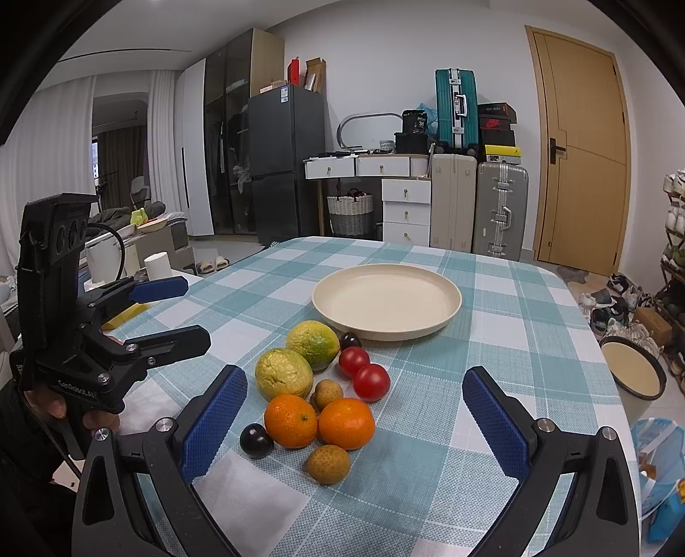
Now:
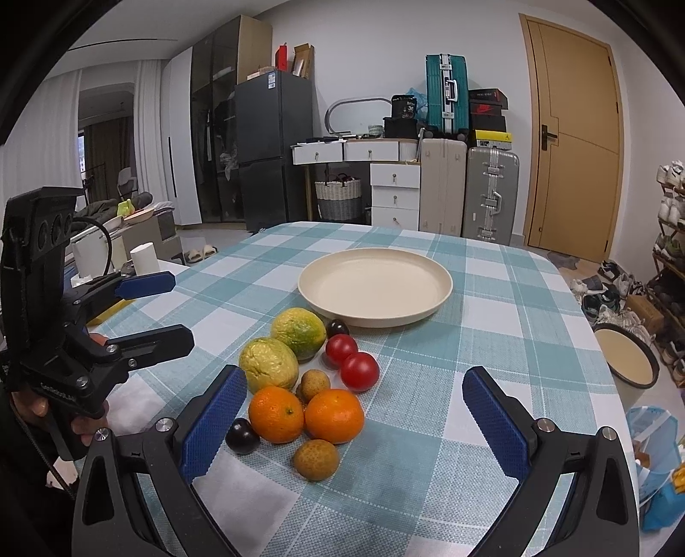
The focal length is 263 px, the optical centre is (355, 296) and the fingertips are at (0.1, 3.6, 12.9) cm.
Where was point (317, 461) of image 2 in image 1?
[329, 465]
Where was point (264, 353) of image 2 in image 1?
[281, 362]
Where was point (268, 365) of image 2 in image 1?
[285, 374]
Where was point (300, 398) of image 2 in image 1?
[314, 406]
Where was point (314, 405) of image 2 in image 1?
[328, 413]
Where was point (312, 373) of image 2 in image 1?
[326, 383]
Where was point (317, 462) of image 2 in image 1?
[330, 466]
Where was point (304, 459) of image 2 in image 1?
[317, 462]
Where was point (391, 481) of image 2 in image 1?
[399, 486]
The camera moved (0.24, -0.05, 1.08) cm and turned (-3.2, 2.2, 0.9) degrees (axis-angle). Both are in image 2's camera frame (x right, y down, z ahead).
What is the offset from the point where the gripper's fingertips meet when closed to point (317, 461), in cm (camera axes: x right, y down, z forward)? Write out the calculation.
In image 1: (329, 465)
Lens distortion: too large to triangulate
Depth by eye ≈ 12.9 cm
Right of the camera ≈ -2.2 cm
Down from the camera ≈ 9.5 cm
From the fingertips = (right, down, depth) - fingertips = (-2.2, 9.5, 12.9) - (0.1, 3.6, 12.9) = (-2.3, 5.9, 0.0) cm
Between the fingers? no
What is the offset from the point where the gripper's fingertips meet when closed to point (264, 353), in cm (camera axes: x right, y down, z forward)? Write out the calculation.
In image 1: (281, 362)
Lens distortion: small
Corrected for the turn = (281, 362) rotated by (3.2, -2.2, -0.9) degrees = (272, 348)
Disparity in x = 272 - 264 = 8 px, too small to triangulate
Depth by eye ≈ 18.1 cm
Right of the camera ≈ -6.6 cm
Down from the camera ≈ 4.1 cm
From the fingertips = (right, down, depth) - fingertips = (-6.6, 4.1, 18.1) - (0.1, 3.6, 12.9) = (-6.7, 0.5, 5.2) cm
Between the fingers? no
